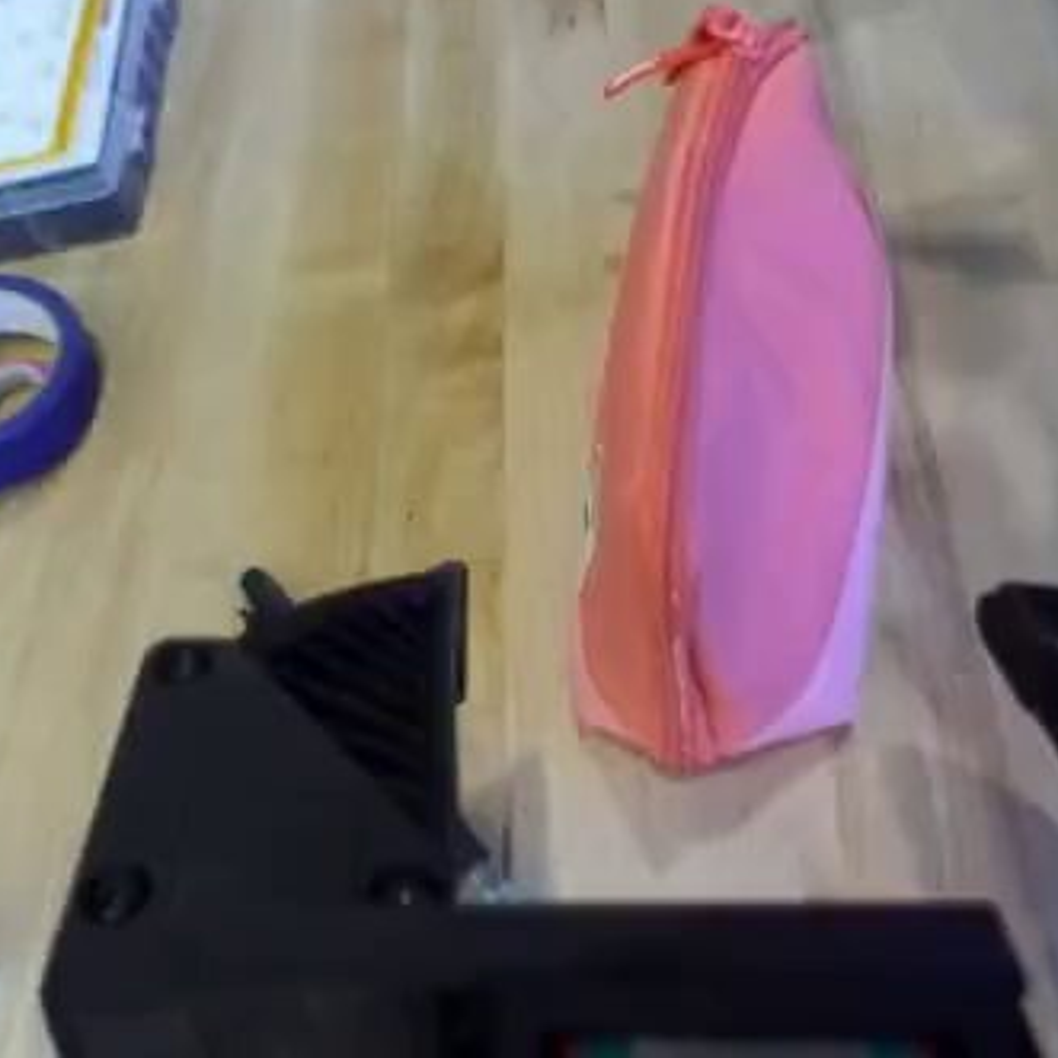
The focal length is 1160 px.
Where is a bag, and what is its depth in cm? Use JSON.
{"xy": [743, 397], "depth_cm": 29.0}
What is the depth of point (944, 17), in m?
0.459
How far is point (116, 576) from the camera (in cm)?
40.9
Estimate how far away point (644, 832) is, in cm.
32.1
